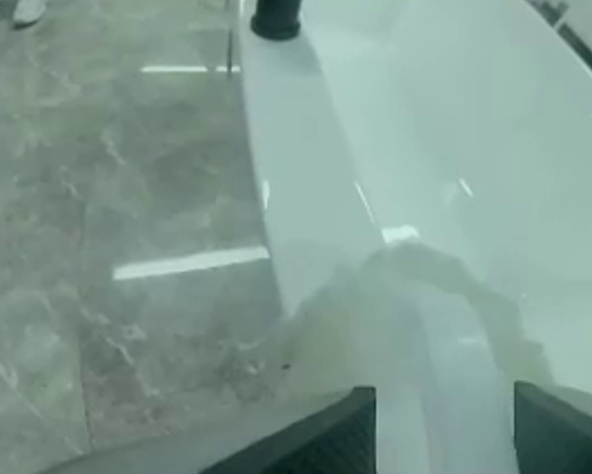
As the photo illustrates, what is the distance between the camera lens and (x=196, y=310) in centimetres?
76.4

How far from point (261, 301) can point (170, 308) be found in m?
0.194

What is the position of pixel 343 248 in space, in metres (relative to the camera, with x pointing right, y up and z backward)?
(0.028, -0.007, -0.204)

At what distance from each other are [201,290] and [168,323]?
0.099 metres

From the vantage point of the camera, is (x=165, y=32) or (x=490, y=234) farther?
(x=165, y=32)

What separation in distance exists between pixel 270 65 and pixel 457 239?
66.2cm

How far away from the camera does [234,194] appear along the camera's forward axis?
909 mm

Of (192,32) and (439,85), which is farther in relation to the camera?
(192,32)

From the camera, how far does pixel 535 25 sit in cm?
61.0

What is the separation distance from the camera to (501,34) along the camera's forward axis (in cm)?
70.3

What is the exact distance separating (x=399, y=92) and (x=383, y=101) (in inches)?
3.27

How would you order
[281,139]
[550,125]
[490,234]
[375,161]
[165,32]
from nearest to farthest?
[281,139], [550,125], [490,234], [375,161], [165,32]

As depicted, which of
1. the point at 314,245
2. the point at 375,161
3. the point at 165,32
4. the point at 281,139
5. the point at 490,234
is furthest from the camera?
the point at 165,32

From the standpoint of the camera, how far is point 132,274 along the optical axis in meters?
0.788

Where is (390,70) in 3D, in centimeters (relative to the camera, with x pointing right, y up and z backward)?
(29.3, 58.5, -107.4)

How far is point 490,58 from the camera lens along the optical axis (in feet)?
2.437

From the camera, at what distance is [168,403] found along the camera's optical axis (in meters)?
0.670

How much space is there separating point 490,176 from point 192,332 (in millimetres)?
796

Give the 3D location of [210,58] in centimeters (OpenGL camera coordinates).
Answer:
(-33.0, 60.5, -116.9)

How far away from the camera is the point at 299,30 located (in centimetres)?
31.2

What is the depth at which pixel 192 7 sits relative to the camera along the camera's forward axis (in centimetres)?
132.6

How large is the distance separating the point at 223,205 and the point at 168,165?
19.7 cm

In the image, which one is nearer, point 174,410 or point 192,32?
point 174,410
